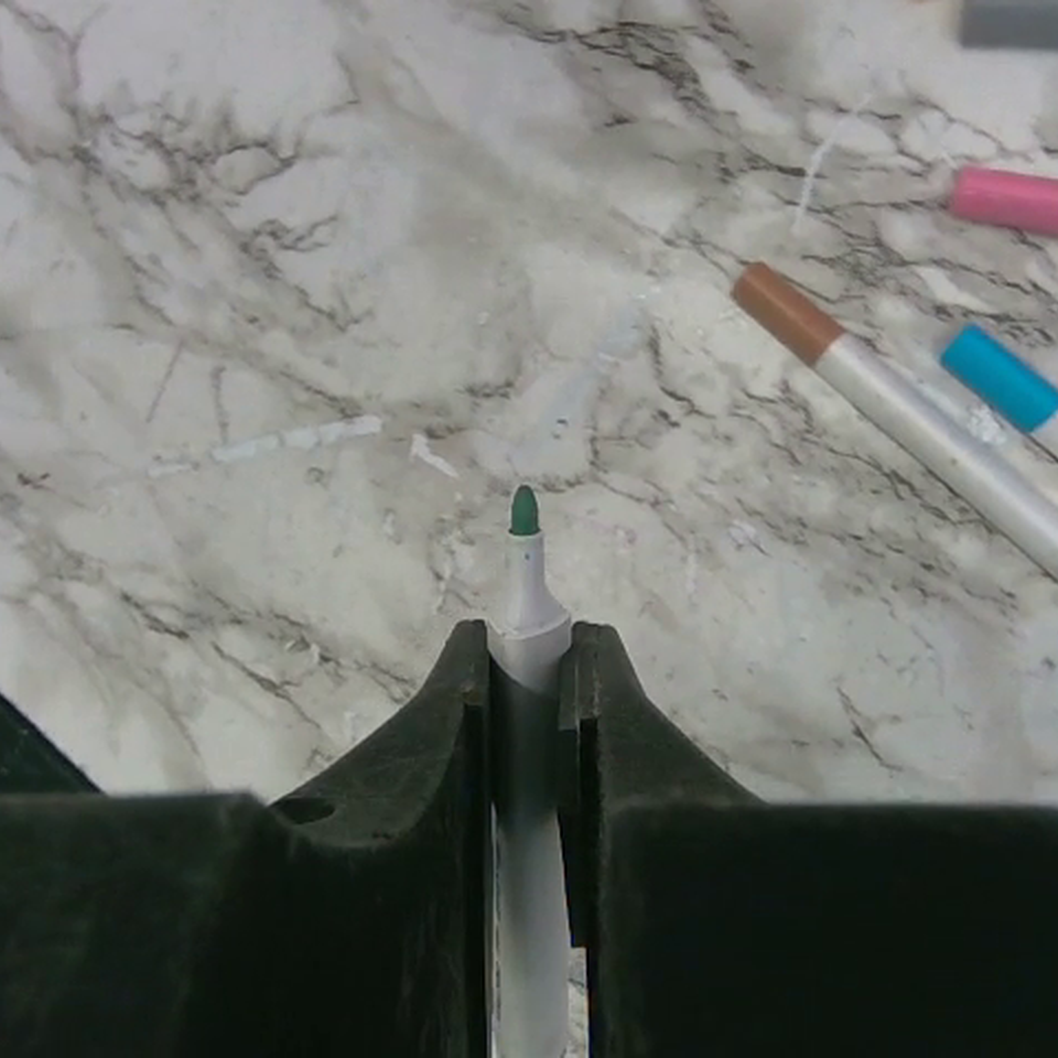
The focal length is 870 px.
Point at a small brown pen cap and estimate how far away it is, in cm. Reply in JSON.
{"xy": [763, 292], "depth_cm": 22.9}
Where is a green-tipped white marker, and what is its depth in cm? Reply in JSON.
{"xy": [527, 644], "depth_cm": 13.4}
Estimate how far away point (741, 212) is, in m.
0.237
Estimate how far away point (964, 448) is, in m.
0.220
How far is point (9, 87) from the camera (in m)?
0.299
